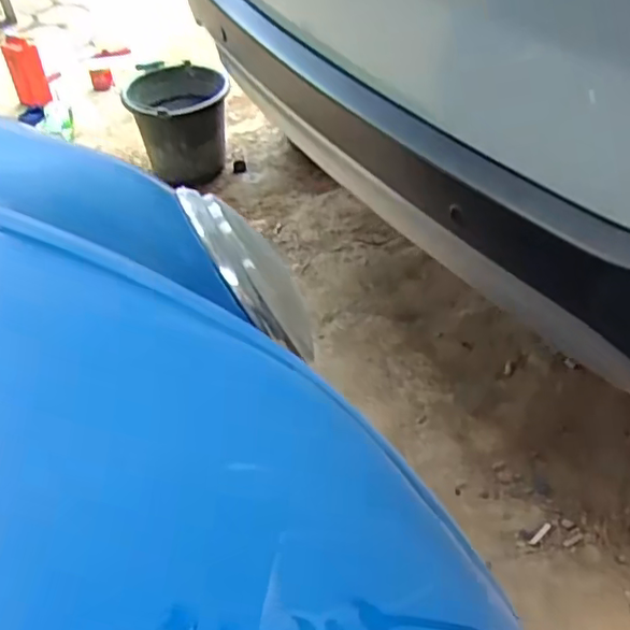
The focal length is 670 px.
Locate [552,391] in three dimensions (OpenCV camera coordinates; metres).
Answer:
(0.420, 0.136, 1.196)

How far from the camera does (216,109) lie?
5.250 ft

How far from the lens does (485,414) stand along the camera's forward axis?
1.16 meters

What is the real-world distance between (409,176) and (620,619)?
0.67 meters

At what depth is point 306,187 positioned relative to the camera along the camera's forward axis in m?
1.64

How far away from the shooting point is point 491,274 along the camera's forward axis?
72.1cm

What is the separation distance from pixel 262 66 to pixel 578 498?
801mm

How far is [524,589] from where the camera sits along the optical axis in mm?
953

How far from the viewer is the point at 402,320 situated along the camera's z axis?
1.31 metres

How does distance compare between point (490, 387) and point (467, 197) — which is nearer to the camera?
point (467, 197)

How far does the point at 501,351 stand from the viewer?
125.4 centimetres

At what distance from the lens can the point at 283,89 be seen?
0.94 meters

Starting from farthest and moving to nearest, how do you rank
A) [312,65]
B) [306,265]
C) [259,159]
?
[259,159]
[306,265]
[312,65]

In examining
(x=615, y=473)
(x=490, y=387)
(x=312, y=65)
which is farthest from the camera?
(x=490, y=387)

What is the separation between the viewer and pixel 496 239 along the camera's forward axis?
2.211 ft

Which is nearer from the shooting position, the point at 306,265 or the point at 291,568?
the point at 291,568

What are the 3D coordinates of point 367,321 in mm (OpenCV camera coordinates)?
(102, 14, 1315)

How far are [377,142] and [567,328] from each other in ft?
0.95

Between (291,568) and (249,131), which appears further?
(249,131)

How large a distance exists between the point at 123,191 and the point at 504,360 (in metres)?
0.86

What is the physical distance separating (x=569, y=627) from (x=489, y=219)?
59.9cm

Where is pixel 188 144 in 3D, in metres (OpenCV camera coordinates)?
(-0.283, -0.382, 1.512)

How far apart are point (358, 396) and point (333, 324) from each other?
0.21 metres
